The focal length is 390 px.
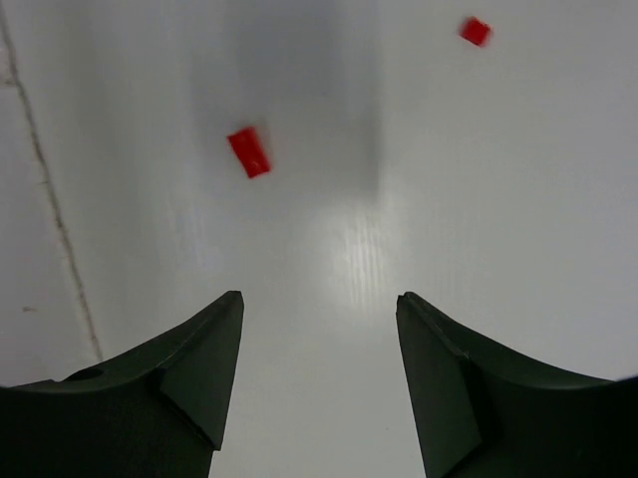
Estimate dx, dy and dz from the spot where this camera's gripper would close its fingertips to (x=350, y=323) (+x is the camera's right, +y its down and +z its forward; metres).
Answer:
(0.022, 0.041, 0.161)

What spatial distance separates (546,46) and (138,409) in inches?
11.54

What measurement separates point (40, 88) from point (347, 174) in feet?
0.690

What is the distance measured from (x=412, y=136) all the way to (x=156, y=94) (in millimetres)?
172

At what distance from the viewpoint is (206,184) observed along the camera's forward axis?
27.5cm

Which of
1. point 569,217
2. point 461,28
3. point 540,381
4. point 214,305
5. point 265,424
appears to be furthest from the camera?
point 265,424

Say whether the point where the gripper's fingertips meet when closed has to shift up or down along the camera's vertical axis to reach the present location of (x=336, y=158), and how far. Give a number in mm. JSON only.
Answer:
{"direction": "up", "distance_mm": 80}

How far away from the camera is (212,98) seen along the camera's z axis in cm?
25.7

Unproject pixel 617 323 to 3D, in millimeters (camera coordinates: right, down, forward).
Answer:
(233, 63, 310)

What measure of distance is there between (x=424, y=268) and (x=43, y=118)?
285 millimetres

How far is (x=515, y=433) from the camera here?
0.060 metres

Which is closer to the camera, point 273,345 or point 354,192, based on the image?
point 354,192

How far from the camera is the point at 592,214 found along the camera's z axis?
0.924 feet

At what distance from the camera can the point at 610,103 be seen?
25.7 centimetres

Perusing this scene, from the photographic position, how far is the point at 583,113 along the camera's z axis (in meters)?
0.259

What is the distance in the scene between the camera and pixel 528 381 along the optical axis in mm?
66

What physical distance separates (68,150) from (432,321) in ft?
0.900

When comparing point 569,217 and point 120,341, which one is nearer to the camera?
point 569,217

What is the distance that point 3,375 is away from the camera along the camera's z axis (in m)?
0.321

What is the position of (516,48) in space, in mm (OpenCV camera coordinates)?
(121, -125, 247)

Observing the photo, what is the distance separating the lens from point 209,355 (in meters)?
0.105

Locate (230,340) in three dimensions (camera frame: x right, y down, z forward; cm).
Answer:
(-3.2, 3.2, 12.9)

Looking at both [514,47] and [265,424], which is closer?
[514,47]

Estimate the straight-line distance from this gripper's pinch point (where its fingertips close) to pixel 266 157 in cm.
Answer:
15.0

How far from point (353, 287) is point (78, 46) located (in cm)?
24.5

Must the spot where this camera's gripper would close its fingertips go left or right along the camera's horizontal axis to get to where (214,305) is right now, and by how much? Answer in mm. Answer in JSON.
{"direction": "left", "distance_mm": 34}

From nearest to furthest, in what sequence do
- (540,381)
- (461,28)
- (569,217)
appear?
(540,381) → (461,28) → (569,217)
